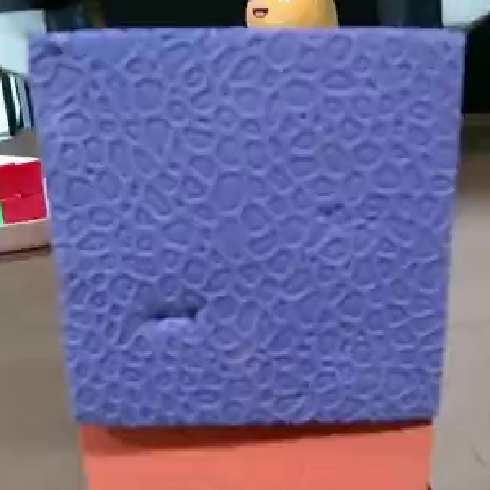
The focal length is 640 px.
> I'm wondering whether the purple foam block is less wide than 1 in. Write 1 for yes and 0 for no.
0
